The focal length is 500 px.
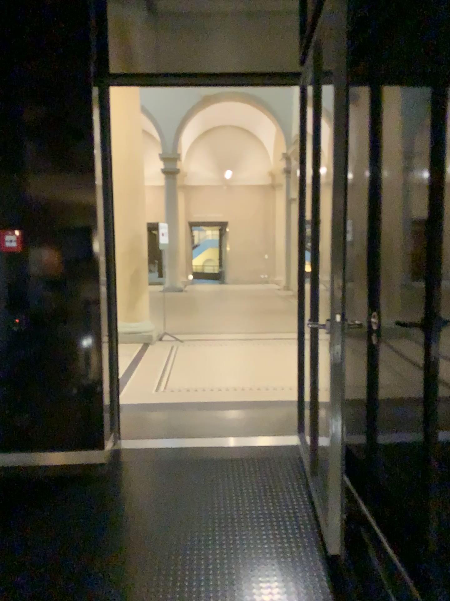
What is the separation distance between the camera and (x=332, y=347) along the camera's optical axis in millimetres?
2141

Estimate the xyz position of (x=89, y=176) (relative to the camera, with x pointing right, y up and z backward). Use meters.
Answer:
(-0.85, 0.74, -3.12)

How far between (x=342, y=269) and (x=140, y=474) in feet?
6.19

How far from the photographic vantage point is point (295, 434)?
3535mm

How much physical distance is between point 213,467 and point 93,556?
1029 mm

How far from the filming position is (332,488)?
2.20m

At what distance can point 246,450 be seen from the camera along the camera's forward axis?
3.43 metres

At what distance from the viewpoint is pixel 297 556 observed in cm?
235

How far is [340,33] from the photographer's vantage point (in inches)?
80.0

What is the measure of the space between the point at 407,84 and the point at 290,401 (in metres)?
3.12

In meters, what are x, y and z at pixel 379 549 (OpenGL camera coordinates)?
(0.69, -1.14, -2.21)

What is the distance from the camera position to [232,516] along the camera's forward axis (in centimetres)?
268

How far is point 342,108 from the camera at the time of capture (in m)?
2.09

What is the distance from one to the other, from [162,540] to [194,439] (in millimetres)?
1205

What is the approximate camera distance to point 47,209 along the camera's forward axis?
3123 millimetres

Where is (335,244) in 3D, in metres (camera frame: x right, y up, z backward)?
(0.47, 0.21, -2.10)

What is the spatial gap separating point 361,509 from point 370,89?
186 centimetres

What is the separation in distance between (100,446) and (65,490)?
0.43 metres
